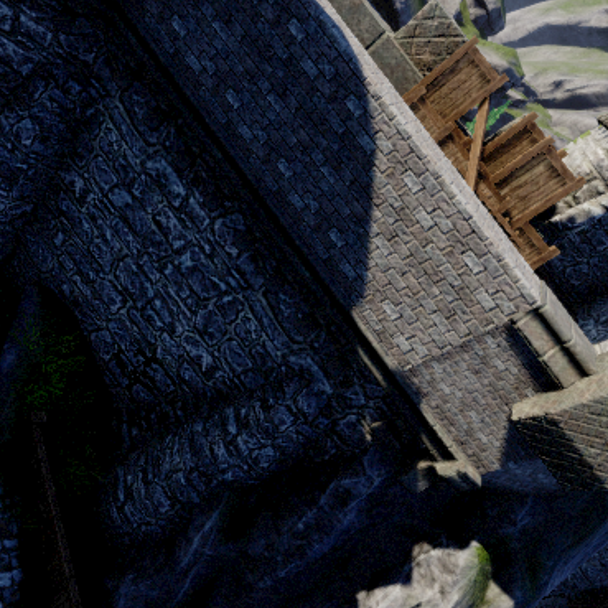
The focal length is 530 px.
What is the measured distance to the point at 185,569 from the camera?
37.4 feet

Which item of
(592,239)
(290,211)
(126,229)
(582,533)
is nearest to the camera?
(290,211)

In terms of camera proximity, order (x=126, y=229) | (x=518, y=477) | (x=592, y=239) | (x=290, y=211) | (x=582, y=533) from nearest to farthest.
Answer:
(x=290, y=211) < (x=518, y=477) < (x=126, y=229) < (x=582, y=533) < (x=592, y=239)

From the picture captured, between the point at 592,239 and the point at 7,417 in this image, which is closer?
the point at 7,417

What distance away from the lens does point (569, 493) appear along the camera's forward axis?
38.1ft

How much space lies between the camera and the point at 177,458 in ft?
37.9

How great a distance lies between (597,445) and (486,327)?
6.97ft

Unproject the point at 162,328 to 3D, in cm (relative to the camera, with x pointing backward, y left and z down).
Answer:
(-1187, 332, 56)

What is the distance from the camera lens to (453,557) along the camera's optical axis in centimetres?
1094

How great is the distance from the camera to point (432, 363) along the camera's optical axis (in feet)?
30.4

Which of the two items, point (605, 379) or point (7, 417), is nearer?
point (605, 379)

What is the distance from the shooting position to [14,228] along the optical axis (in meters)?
11.8

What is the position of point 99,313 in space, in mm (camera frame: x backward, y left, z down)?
(-12458, 5087, 238)

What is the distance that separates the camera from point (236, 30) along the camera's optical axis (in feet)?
27.7

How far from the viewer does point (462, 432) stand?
958cm

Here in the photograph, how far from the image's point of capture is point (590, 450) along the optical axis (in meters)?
8.20

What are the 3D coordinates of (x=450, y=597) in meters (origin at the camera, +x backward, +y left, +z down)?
(-10.79, -2.70, 5.58)

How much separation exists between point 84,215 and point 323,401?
679cm

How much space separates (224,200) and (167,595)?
864 centimetres

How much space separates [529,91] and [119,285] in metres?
74.3

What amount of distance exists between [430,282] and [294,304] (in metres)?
2.74

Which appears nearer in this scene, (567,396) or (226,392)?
(567,396)

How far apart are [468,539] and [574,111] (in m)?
76.7
